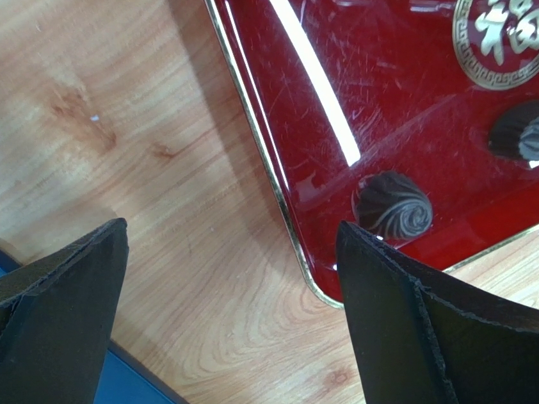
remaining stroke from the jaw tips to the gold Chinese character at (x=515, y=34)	76mm.
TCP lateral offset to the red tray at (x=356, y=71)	48mm to the right.
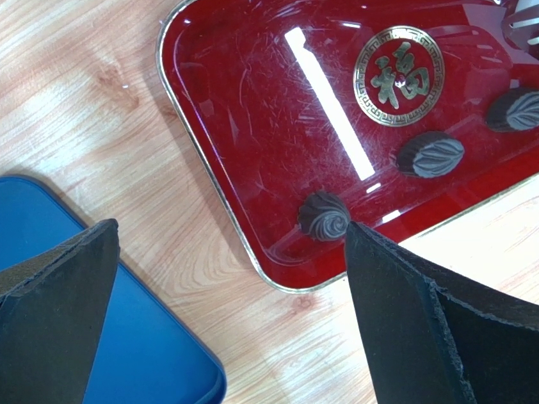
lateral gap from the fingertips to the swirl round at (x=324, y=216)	51mm to the right.
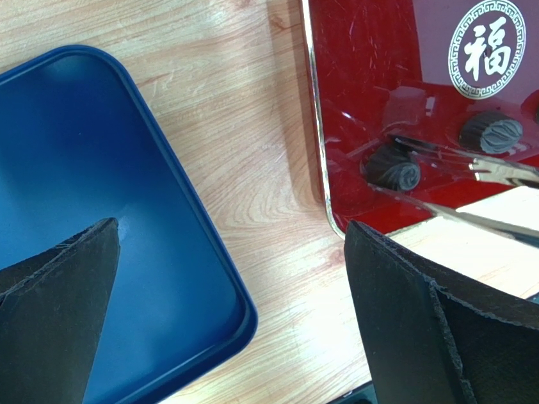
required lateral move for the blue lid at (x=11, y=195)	Left.
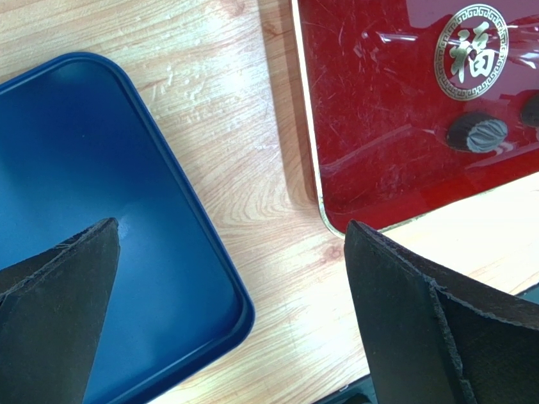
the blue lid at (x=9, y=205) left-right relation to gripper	Left.
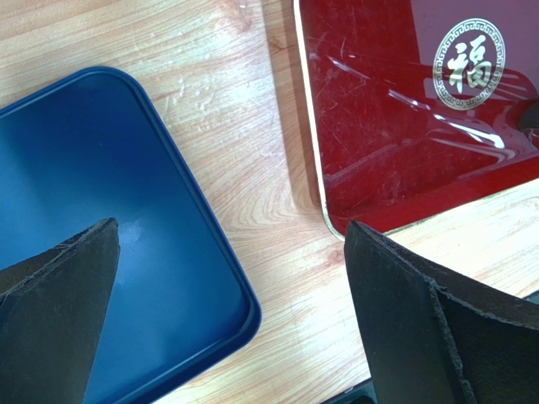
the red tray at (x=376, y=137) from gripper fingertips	145mm.
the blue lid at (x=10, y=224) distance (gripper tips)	127mm.
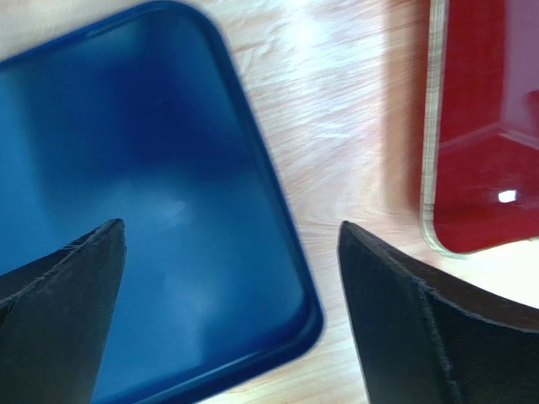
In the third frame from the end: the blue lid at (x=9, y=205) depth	196mm.
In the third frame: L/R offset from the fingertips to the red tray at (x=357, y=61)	64mm to the right.
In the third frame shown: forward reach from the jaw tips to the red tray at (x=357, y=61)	104mm.
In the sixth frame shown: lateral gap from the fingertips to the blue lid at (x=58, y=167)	71mm to the left.
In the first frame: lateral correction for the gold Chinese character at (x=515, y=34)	Right.
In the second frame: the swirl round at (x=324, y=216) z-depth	230mm.
